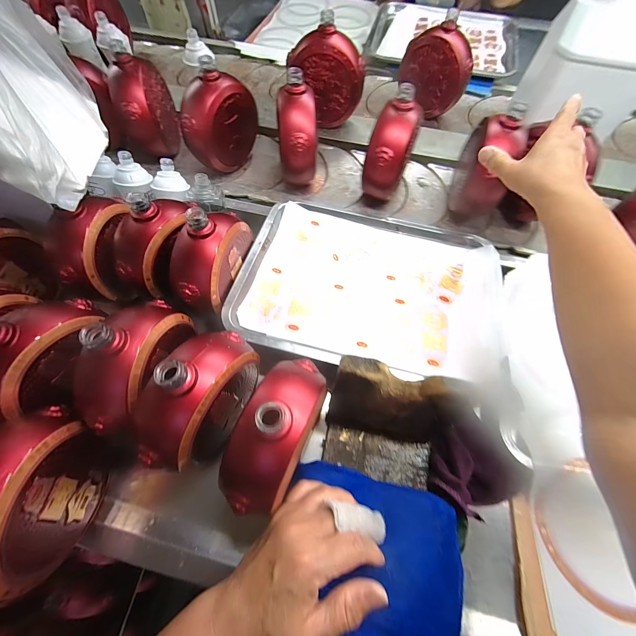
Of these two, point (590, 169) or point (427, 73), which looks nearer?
point (590, 169)

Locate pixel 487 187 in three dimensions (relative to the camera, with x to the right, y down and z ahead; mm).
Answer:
(255, -196, 427)

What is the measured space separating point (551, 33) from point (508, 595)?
72.5 centimetres

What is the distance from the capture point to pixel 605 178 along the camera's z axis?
0.542 m

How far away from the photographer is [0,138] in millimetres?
255

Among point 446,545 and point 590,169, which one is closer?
point 446,545

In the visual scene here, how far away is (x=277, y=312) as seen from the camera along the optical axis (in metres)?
0.373

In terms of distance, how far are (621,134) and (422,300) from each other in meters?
0.704

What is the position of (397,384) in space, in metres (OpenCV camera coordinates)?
(0.076, 0.063, 0.270)

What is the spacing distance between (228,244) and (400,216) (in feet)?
1.028

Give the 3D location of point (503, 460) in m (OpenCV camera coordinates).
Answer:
(0.210, 0.162, 0.323)

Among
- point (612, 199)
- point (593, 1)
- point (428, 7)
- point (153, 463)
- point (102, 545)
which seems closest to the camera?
point (153, 463)

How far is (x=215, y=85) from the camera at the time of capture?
434 millimetres

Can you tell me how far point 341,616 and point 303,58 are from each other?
2.335 ft

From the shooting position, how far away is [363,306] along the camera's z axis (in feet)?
1.263

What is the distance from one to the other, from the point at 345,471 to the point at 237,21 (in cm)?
130.3

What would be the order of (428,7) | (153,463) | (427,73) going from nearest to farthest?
(153,463), (427,73), (428,7)

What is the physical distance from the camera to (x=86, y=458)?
279 mm

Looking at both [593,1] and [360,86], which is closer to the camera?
[593,1]

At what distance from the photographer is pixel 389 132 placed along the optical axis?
1.350 feet

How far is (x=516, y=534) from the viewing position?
310 mm

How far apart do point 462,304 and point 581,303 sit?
0.455 feet

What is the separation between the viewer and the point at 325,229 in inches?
17.48
